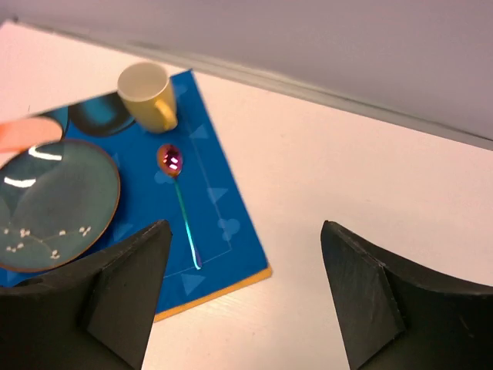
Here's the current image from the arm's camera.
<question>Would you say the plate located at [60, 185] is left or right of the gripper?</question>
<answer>left</answer>
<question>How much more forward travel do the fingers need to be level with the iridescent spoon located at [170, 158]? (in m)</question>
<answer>0.271 metres</answer>
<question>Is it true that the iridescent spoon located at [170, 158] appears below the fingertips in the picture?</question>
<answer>no</answer>
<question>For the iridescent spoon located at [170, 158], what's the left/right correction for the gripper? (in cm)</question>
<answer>12.1 centimetres left</answer>
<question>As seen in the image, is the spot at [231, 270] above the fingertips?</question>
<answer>no</answer>
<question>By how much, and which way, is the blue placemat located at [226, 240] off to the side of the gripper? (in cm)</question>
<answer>2.6 centimetres left</answer>
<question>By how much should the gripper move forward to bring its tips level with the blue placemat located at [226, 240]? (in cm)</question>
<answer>15.1 centimetres</answer>
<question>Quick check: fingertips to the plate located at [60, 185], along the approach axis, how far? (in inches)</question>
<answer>9.1 inches</answer>
